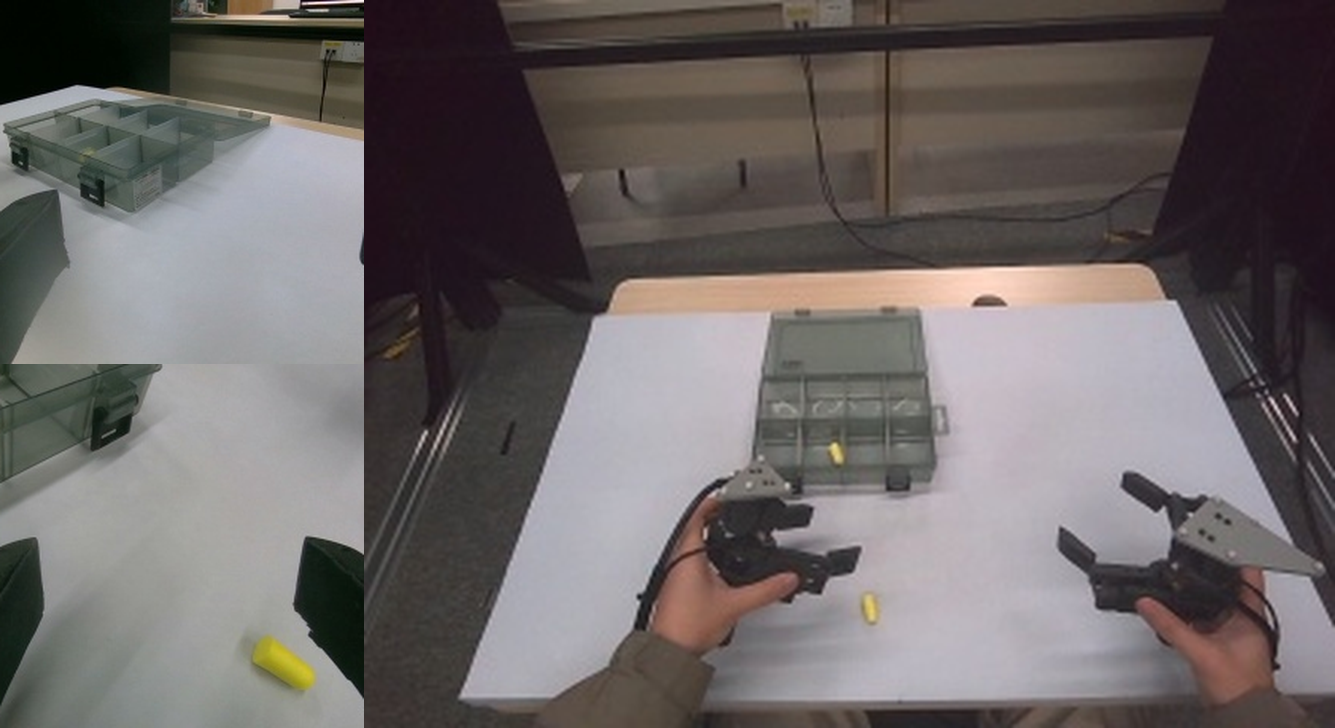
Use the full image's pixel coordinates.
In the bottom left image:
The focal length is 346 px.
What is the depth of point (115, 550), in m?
0.154
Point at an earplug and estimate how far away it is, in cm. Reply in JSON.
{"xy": [283, 661], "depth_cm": 13.4}
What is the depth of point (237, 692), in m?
0.134
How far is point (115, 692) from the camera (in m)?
0.121
